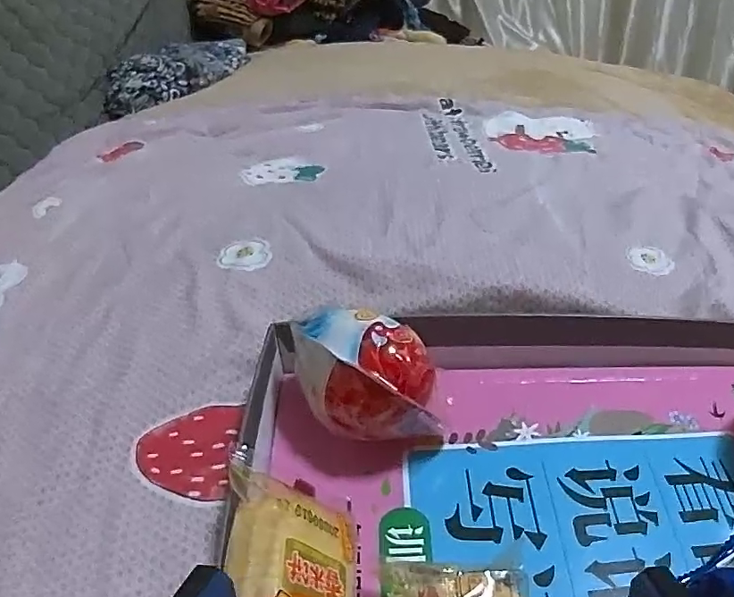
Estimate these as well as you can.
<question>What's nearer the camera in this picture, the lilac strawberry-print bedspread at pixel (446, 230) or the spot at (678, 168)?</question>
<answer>The lilac strawberry-print bedspread at pixel (446, 230).</answer>
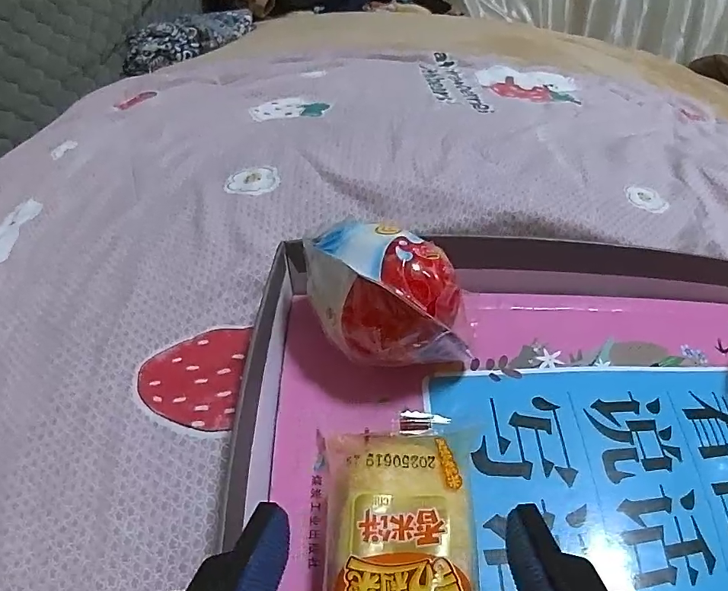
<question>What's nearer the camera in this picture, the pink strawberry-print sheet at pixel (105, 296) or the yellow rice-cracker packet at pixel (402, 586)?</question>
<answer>The yellow rice-cracker packet.</answer>
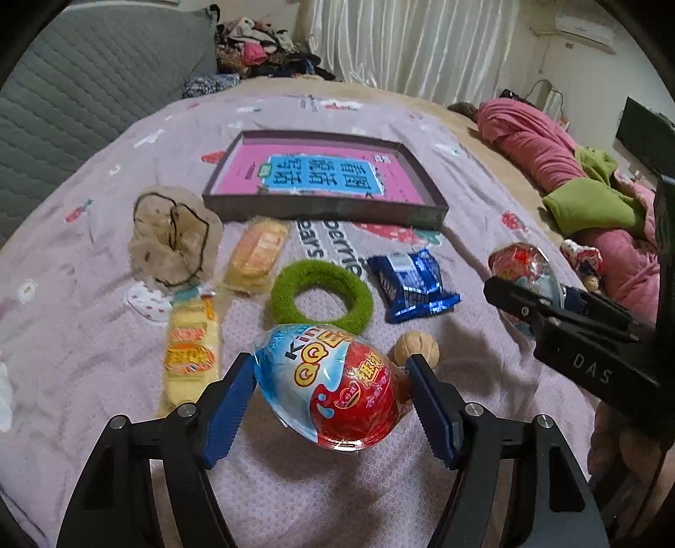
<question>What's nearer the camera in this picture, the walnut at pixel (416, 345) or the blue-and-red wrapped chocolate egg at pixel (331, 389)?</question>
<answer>The blue-and-red wrapped chocolate egg.</answer>
